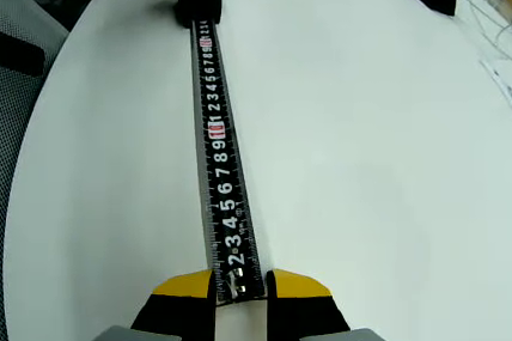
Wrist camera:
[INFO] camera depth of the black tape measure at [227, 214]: 13.8cm
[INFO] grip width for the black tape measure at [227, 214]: 2.5cm
